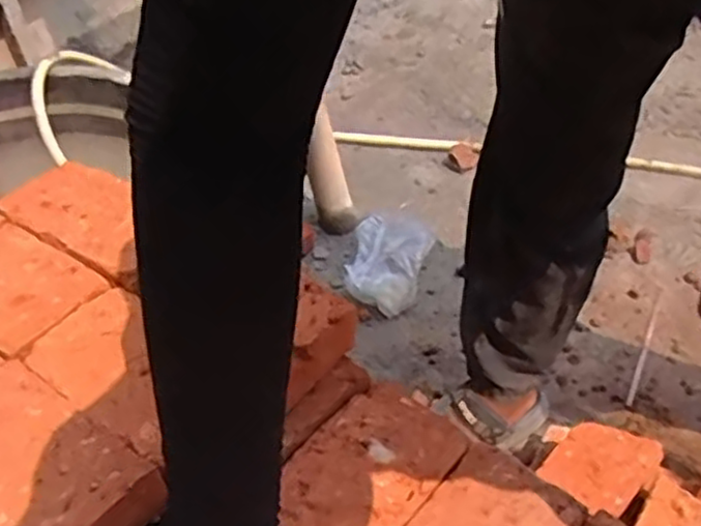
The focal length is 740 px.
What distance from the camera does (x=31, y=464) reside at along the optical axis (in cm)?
54.4

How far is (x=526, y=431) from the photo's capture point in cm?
112.8

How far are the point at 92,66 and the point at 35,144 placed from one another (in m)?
0.20

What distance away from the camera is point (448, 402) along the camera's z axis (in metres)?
1.16

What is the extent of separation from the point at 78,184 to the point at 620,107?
56.9 cm

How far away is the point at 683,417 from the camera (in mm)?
1150

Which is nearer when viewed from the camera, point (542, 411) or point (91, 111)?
point (542, 411)

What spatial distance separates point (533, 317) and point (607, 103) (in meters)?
0.32

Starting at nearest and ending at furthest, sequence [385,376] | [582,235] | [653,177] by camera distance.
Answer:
[582,235], [385,376], [653,177]

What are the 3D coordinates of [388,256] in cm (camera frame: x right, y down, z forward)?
(7.0, -1.2, 134.4)

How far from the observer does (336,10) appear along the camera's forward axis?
0.32m

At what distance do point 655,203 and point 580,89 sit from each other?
2.920 feet

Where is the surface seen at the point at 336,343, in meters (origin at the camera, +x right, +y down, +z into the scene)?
(-0.013, 0.072, 0.662)

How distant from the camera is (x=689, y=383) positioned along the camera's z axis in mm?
1196

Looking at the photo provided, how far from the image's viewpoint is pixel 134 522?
0.53m

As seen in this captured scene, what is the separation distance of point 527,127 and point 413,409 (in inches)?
12.64

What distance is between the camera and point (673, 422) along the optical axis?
1142 mm

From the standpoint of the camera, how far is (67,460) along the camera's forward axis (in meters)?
0.54

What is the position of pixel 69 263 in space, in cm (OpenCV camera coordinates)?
(-26.3, 0.0, 71.1)

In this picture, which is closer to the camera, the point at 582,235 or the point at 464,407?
the point at 582,235

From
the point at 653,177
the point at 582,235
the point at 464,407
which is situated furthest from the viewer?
the point at 653,177

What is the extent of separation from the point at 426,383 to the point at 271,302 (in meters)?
0.87

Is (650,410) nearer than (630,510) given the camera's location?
No
